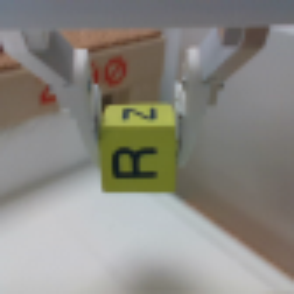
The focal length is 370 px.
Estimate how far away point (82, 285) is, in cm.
22.7
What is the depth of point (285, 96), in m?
0.250
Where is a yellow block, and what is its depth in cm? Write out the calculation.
Location: (138, 148)
Opposite edges: (99, 147), (176, 147)
Span in pixels = 176 - 99 = 77 px
True span ≈ 4.0 cm
Distance = focal length · true span / span in pixels = 370 · 4.0 / 77 = 19.2 cm
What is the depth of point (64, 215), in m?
0.274
